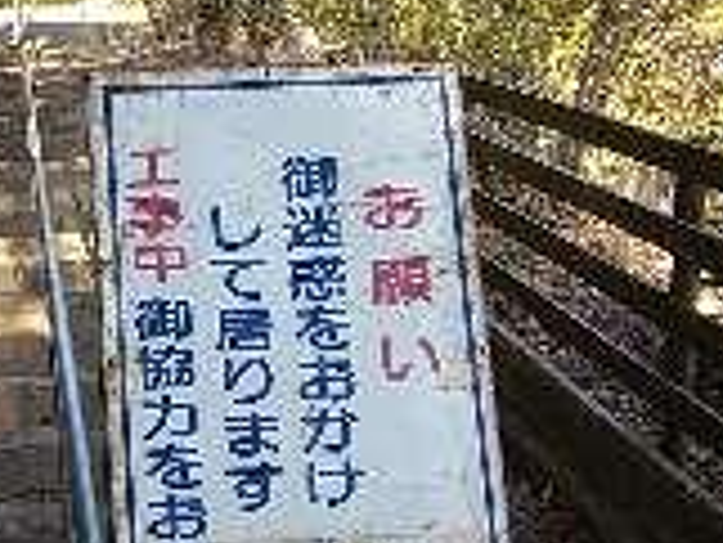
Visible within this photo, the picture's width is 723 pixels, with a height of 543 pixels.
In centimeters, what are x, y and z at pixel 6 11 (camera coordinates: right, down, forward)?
(-411, -306, 2100)

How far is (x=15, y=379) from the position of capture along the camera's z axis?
264 inches

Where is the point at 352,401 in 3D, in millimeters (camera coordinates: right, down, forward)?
(-21, 234, 3344)

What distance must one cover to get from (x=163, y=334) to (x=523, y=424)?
3.01 metres

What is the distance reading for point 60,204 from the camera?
32.0 feet

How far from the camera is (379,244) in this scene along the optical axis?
137 inches

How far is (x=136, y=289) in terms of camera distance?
3.38 metres

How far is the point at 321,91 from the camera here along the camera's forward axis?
3568 mm

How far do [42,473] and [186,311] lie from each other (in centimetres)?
281

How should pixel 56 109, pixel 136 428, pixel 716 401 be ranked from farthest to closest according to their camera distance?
1. pixel 56 109
2. pixel 716 401
3. pixel 136 428

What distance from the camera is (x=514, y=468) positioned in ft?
20.4

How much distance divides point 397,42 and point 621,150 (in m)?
6.63

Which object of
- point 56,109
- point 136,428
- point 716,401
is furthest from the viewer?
point 56,109

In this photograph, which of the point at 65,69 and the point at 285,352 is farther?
the point at 65,69

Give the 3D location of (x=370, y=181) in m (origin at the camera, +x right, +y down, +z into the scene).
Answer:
(0.01, -0.17, 3.51)

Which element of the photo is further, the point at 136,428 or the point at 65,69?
the point at 65,69

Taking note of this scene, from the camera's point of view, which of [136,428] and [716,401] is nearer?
[136,428]

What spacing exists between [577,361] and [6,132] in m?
5.45

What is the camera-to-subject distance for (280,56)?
41.1 ft

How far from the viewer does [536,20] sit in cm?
1249

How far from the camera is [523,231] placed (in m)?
6.85

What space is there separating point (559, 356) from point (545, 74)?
5092 mm

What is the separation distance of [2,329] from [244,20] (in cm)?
590
